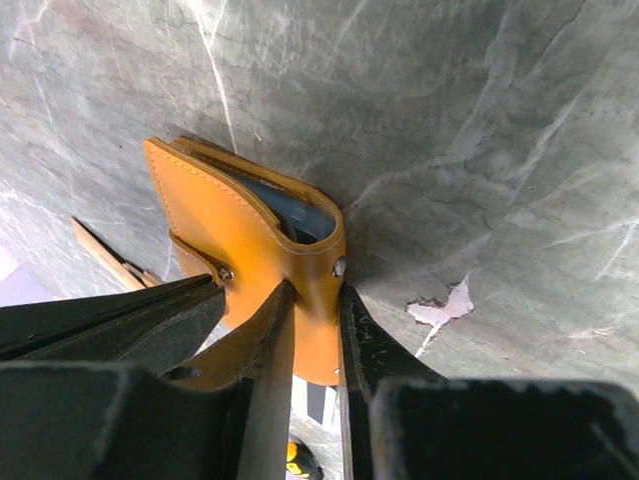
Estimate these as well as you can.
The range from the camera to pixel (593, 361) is 11 centimetres.
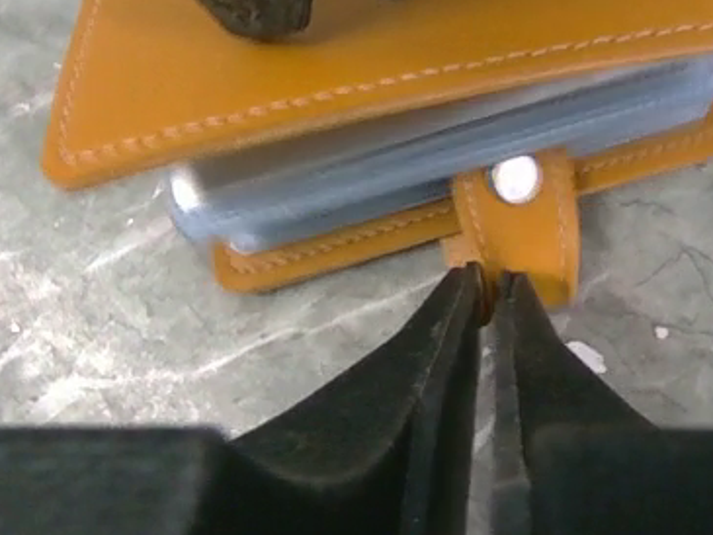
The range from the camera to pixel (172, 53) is 13 centimetres.
